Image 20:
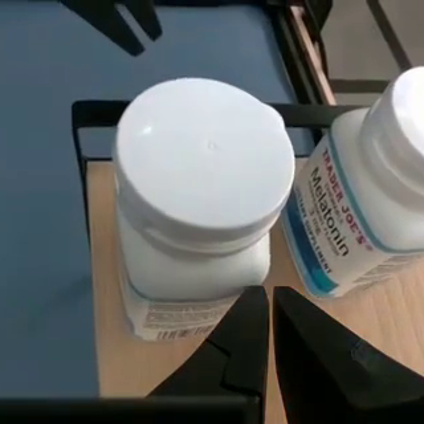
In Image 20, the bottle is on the right.
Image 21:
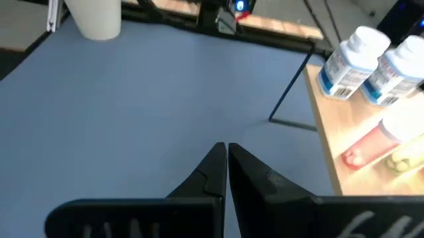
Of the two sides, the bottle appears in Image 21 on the right.
